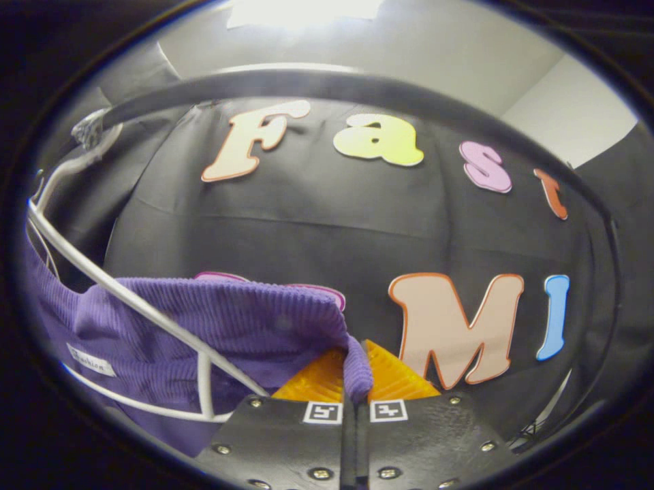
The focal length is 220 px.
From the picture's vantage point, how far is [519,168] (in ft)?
1.71

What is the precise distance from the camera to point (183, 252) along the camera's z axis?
15.12 inches

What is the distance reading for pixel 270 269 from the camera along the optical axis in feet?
1.24

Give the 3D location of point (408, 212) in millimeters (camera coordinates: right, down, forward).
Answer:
(164, -76, 417)

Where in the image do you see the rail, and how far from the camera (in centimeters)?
(360, 85), 62.9 centimeters

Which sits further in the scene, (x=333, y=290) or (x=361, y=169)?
(x=361, y=169)

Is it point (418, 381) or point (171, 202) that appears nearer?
point (418, 381)

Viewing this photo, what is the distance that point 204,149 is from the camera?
50.1cm

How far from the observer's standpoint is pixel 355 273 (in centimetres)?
36.9

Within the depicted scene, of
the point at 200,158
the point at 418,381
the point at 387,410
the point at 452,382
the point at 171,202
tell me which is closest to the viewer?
the point at 387,410

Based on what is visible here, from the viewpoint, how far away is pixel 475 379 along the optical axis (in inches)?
11.06

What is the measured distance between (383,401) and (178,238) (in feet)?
1.60

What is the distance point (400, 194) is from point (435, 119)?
0.49m

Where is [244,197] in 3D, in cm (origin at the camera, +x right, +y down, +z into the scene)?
(-17.7, -11.6, 43.4)

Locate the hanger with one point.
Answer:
(121,292)

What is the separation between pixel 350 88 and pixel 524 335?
1059 mm

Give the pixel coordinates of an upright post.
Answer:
[205,381]

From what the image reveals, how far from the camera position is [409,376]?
0.09m

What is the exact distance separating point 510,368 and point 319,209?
0.59m

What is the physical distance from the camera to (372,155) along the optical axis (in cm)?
48.4
